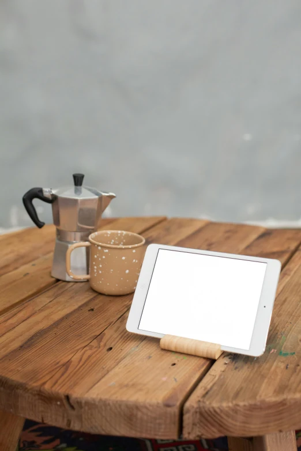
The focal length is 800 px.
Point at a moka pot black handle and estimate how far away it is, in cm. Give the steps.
Pixel: (31, 206)
Opposite edges: (34, 188), (39, 228)
Span in pixels = √((39 - 34)² + (228 - 188)²) = 40 px
Actual span ≈ 6.7 cm
Distance from the camera = focal length · actual span / span in pixels = 800 · 6.7 / 40 = 134.0 cm
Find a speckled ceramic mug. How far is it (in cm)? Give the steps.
Pixel: (112, 261)
Opposite edges: (70, 276), (144, 249)
Span in pixels = √((144 - 70)² + (276 - 249)²) = 79 px
Actual span ≈ 12.4 cm
Distance from the camera = focal length · actual span / span in pixels = 800 · 12.4 / 79 = 125.6 cm
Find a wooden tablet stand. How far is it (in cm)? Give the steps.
Pixel: (191, 347)
Opposite edges: (160, 340), (221, 352)
Span in pixels = √((221 - 160)² + (352 - 340)²) = 62 px
Actual span ≈ 8.5 cm
Distance from the camera = focal length · actual span / span in pixels = 800 · 8.5 / 62 = 109.7 cm
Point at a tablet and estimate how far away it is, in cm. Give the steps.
Pixel: (206, 297)
Opposite edges: (135, 290), (273, 305)
Span in pixels = √((273 - 135)² + (305 - 290)²) = 139 px
Actual span ≈ 19.5 cm
Distance from the camera = focal length · actual span / span in pixels = 800 · 19.5 / 139 = 112.2 cm
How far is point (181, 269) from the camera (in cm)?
115.8
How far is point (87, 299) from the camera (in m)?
1.242
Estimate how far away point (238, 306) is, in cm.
110.5
